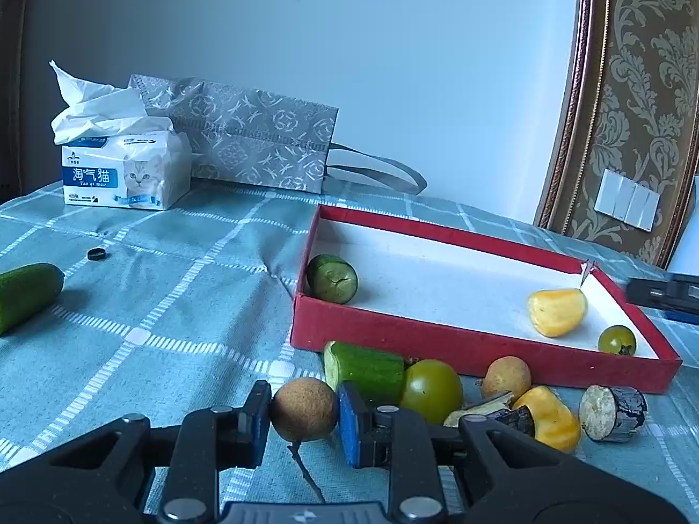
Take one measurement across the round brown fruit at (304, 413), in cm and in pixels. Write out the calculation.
Real size ≈ 2.2 cm
Endpoints: (298, 378), (310, 440)
Size in the image = √((310 − 298)² + (440 − 378)²) = 63 px
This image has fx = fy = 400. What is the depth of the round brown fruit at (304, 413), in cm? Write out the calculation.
Distance from the camera = focal length × real size ÷ size in the image = 400 × 2.2 ÷ 63 = 14.0 cm
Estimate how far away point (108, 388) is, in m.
0.182
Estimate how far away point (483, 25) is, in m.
0.601
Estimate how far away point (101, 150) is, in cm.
36.9
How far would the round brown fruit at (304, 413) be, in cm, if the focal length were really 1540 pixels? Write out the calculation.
Distance from the camera = focal length × real size ÷ size in the image = 1540 × 2.2 ÷ 63 = 53.8 cm
